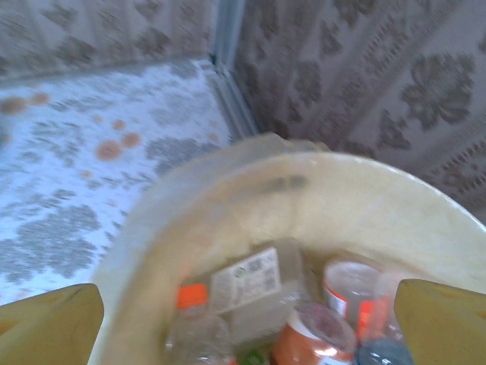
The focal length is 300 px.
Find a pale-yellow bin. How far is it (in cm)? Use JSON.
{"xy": [326, 190], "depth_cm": 23.3}
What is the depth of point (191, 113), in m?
0.56
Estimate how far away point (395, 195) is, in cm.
21.8
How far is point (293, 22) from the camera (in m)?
0.42
